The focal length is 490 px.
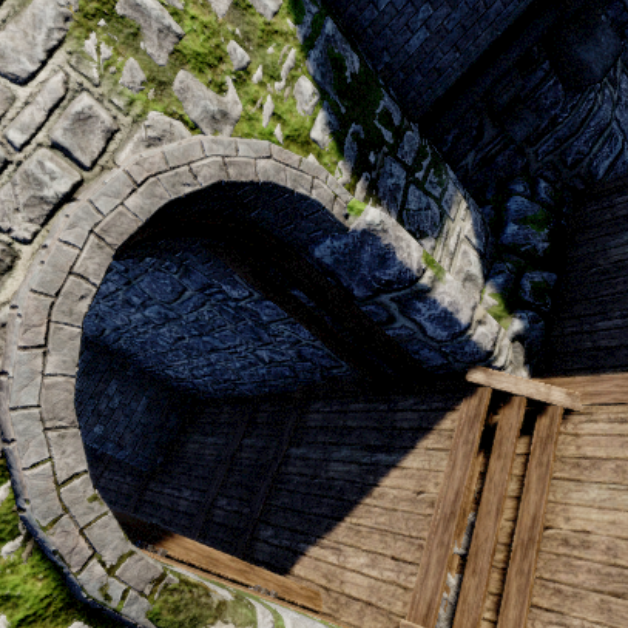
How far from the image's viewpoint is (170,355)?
9179mm

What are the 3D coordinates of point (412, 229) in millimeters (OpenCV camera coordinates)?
(952, -788, 4830)

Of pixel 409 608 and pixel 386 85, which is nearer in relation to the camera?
pixel 409 608

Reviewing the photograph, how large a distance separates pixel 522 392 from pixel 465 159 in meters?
3.01

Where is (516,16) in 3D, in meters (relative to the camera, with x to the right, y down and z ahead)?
(1.99, -2.89, 5.14)

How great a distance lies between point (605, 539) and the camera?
12.6 feet

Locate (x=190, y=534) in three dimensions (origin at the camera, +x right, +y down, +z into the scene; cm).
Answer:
(-210, 378, 810)

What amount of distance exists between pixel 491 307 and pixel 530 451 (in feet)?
5.12

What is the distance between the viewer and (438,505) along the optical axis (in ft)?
14.7

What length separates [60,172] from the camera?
9.27 feet

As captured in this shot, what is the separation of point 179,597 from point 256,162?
2815 mm

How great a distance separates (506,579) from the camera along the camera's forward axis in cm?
405

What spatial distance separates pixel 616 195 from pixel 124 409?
940 centimetres

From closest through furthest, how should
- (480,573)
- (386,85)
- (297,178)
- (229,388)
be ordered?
(297,178) → (480,573) → (386,85) → (229,388)

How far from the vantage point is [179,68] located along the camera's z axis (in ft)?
11.3

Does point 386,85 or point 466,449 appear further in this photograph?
point 386,85

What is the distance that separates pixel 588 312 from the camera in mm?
5308

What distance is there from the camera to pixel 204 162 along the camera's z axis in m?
3.28

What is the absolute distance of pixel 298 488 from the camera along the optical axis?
607 cm

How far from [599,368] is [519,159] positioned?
2917mm

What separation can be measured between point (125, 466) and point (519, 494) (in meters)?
10.0

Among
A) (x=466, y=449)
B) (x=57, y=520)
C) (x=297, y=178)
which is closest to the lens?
(x=57, y=520)

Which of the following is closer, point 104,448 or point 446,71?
point 446,71
